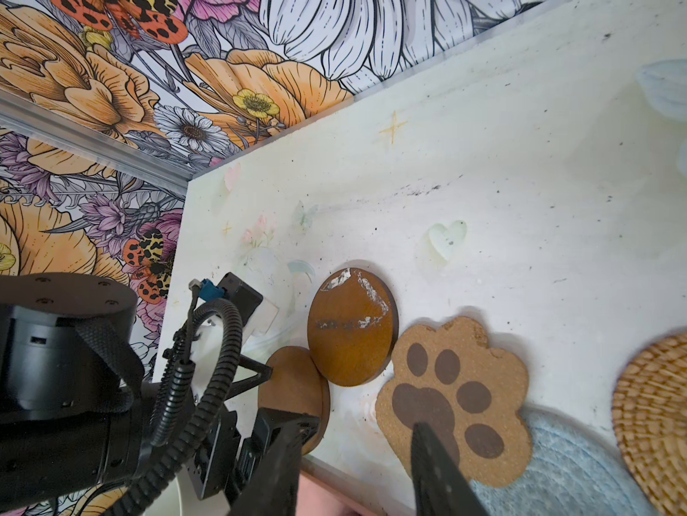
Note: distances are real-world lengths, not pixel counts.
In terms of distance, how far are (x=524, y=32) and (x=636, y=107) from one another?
4.37 inches

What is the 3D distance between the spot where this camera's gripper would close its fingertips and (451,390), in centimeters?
14.7

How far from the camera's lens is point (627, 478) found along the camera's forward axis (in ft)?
0.486

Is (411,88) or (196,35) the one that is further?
(196,35)

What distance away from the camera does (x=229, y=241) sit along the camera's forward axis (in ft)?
1.604

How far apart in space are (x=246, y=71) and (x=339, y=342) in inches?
13.36

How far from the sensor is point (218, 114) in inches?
18.83

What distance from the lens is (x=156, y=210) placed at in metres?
0.657

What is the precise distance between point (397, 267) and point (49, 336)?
0.240m

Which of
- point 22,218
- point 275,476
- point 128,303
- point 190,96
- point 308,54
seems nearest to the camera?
point 275,476

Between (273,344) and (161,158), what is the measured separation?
1.645ft

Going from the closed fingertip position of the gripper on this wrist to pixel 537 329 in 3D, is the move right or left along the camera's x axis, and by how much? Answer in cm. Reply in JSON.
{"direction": "right", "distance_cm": 12.9}

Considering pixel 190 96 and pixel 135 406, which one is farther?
pixel 190 96

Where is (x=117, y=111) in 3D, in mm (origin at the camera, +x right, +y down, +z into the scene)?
(-370, -223, 500)

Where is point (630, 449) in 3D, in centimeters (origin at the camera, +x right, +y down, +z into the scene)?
(16.0, 9.9, 15.0)

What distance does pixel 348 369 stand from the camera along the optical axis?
27.4 cm

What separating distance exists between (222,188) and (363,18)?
1.180 feet

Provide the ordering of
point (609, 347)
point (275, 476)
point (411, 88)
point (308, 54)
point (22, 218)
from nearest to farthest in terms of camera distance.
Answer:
1. point (275, 476)
2. point (609, 347)
3. point (411, 88)
4. point (308, 54)
5. point (22, 218)

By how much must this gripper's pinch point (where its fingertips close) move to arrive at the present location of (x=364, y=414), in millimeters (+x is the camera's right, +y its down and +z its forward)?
(16, 82, 170)

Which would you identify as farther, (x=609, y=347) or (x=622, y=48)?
(x=622, y=48)

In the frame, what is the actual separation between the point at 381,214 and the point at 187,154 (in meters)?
0.496

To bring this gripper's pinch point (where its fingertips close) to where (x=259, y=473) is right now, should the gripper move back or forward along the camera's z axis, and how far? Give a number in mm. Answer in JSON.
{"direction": "back", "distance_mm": 22}

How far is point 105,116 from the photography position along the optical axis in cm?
51.7

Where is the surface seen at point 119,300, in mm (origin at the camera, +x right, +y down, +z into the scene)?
(-145, 26, 193)

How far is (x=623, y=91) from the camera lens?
0.190 metres

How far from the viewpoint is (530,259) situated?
0.203 m

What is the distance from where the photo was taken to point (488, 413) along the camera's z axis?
7.53 inches
